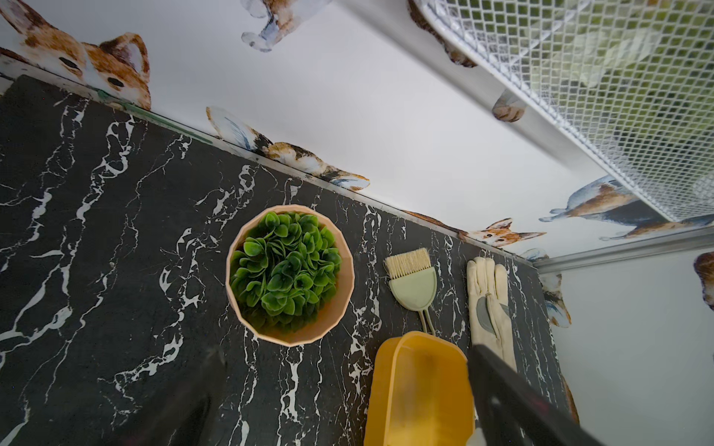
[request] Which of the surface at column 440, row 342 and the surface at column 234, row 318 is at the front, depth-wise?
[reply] surface at column 234, row 318
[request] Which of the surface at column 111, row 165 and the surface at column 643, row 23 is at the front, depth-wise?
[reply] surface at column 643, row 23
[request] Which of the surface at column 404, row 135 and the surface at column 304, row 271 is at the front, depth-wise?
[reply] surface at column 304, row 271
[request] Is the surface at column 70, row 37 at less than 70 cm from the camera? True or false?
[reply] True
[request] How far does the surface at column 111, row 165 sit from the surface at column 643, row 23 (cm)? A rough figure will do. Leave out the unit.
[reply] 48
